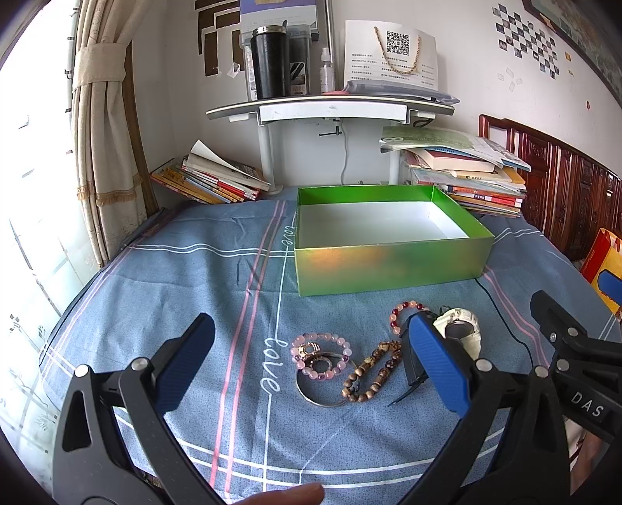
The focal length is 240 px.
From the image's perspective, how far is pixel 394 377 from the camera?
19.5 cm

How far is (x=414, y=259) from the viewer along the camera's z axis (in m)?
0.270

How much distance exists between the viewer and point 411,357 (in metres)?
0.192

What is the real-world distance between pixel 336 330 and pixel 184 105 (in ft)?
2.393

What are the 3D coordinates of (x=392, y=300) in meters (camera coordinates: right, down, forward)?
(0.103, 0.068, 0.282)

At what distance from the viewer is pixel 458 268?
0.282 meters

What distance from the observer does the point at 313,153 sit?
651mm

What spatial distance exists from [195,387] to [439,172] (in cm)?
56.0

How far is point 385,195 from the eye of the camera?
0.435 meters

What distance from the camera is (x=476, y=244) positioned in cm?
26.0

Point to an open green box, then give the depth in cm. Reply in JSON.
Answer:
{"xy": [385, 268], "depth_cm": 27.6}

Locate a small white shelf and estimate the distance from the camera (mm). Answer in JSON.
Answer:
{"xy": [331, 107], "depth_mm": 334}

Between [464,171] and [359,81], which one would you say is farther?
[464,171]

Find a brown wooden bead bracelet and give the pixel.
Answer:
(373, 371)

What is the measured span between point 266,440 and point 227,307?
0.571ft

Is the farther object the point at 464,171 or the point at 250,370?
the point at 464,171

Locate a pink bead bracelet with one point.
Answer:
[321,356]

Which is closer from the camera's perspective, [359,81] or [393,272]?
[393,272]

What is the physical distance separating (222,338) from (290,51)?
1.744 feet

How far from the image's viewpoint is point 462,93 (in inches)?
20.16

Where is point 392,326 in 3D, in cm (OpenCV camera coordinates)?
(9.2, 8.9, 24.7)

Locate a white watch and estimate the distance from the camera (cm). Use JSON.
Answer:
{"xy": [461, 330], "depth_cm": 19.7}

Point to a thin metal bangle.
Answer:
(323, 396)
